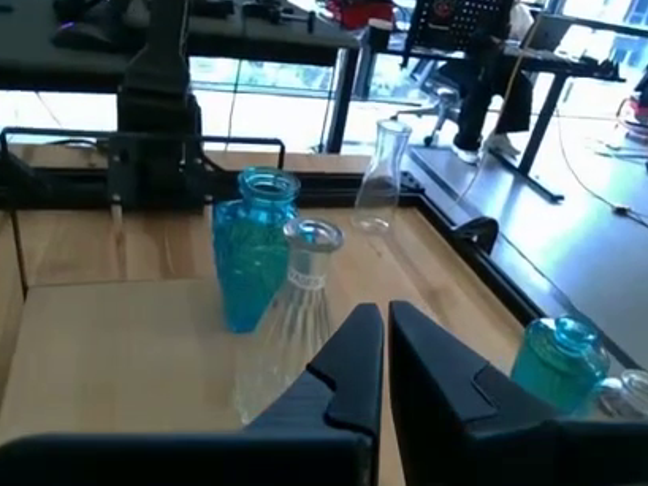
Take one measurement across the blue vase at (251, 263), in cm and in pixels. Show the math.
Real size ≈ 13.2 cm
Edge pixels: (247, 332), (258, 168)
Size in pixels = √((258 - 247)² + (332 - 168)²) = 164 px
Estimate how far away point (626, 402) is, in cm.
37.6
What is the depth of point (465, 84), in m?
3.390
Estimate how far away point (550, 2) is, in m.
4.495
